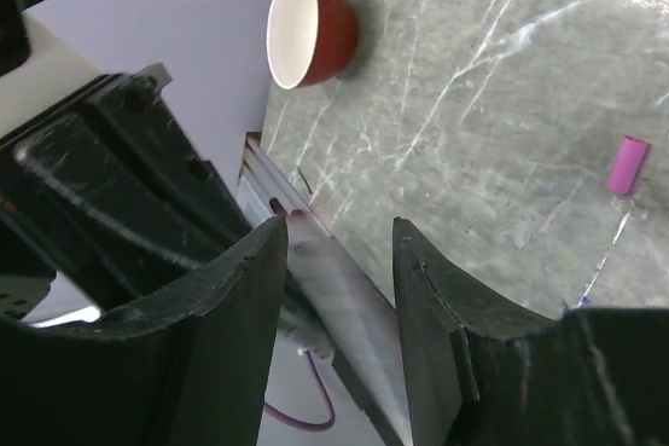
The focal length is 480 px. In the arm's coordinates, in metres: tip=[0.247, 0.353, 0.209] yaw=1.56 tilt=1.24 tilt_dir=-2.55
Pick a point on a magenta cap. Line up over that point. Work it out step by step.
Magenta cap: pixel (633, 149)
Spot straight below the gripper: (658, 209)
Gap right in the image ≈ -0.009 m
Gap up in the image ≈ 0.032 m
Image right, in the arm's axes = (cos(yaw), sin(yaw)) = (cos(1.56), sin(1.56)) = (0.011, 1.000)
Image up, in the arm's axes = (-sin(yaw), cos(yaw)) = (-1.000, 0.011)
Move = gap right × image right + gap up × image up = -0.009 × (0.011, 1.000) + 0.032 × (-1.000, 0.011) = (-0.032, -0.009) m
Target = tip + move = (0.247, 0.353) + (-0.032, -0.009) = (0.215, 0.344) m
Distance to move = √((-0.032)² + (-0.009)²) = 0.033 m
Lined up already (within 0.02 m)? 0.033 ≥ 0.02, so no
